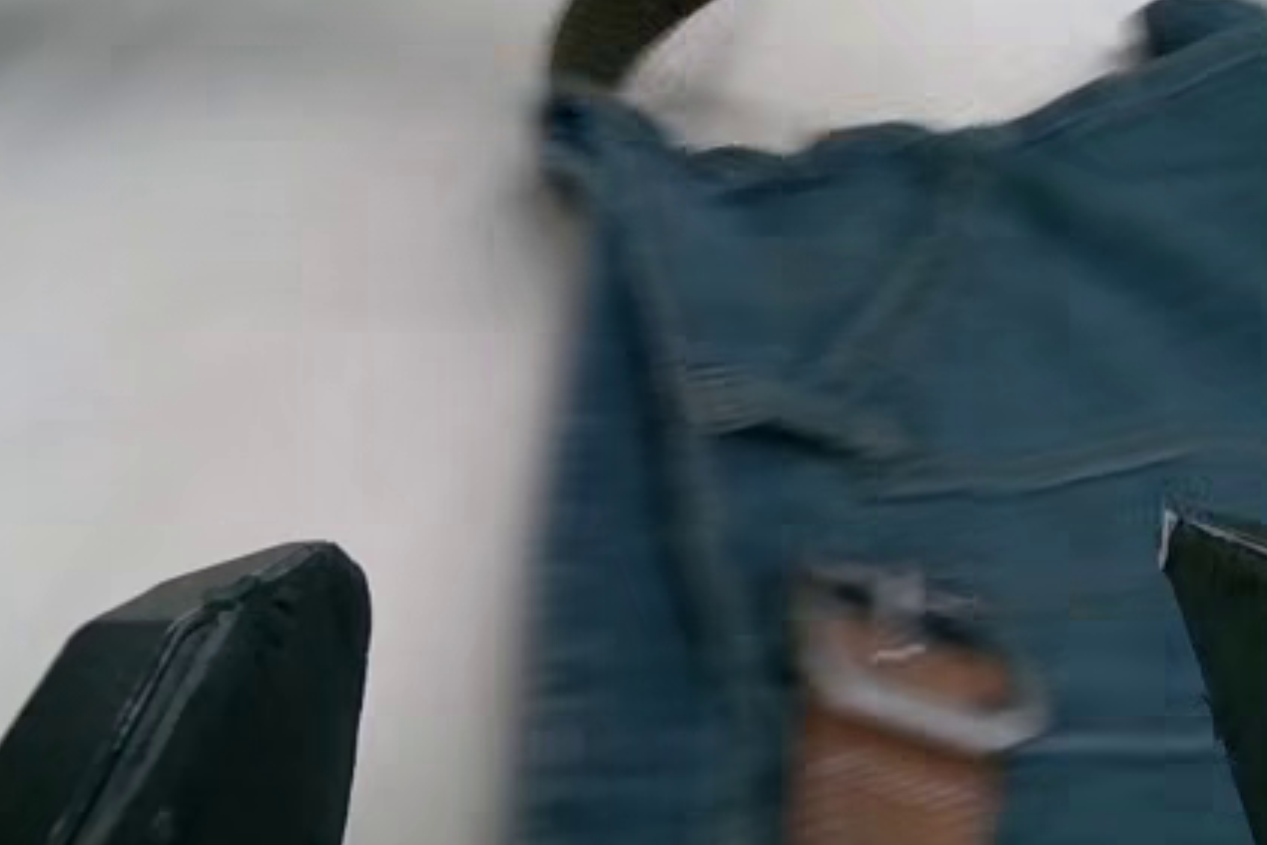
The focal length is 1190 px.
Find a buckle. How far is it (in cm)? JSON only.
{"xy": [897, 657], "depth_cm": 18.6}
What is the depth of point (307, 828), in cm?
8.0
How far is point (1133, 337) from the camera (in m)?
0.270
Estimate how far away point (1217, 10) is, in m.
0.348
